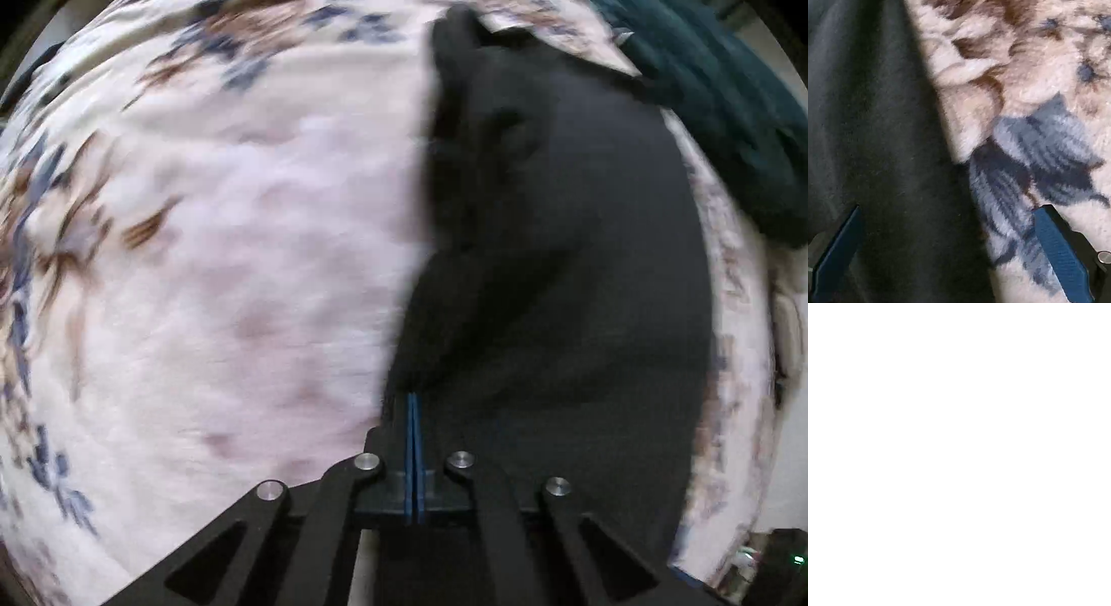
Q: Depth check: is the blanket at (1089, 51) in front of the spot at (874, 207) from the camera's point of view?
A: yes
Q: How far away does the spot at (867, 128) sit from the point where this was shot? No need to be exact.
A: 0.16 m
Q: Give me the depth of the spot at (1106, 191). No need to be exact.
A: 0.11 m
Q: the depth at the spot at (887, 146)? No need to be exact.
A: 0.16 m
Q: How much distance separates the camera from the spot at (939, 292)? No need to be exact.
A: 0.15 m
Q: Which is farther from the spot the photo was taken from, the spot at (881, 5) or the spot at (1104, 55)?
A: the spot at (881, 5)
